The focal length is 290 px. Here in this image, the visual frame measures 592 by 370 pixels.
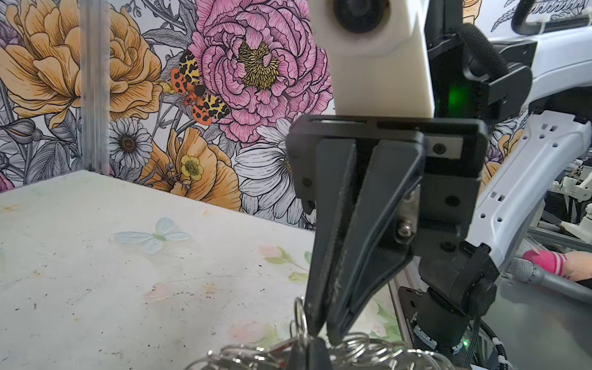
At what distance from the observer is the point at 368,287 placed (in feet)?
0.408

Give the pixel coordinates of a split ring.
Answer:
[299,321]

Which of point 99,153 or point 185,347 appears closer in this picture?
point 185,347

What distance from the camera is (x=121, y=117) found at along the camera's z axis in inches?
28.72

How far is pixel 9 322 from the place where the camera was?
1.026 feet

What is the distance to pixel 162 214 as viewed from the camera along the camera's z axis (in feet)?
1.896

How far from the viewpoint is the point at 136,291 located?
38.6 cm

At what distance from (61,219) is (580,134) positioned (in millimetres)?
760

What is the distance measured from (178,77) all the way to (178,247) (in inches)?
15.27

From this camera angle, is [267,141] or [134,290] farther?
[267,141]

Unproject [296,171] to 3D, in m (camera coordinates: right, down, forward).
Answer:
(0.001, -0.007, 0.170)

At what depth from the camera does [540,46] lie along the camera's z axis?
26.4 cm

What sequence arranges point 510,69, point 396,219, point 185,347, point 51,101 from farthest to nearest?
point 51,101 → point 185,347 → point 510,69 → point 396,219

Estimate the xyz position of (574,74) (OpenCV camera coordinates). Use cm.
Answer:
(29.4, -10.9, 29.4)

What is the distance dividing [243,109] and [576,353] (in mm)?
754

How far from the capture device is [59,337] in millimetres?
308

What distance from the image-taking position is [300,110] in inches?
26.24

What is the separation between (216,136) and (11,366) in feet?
1.691
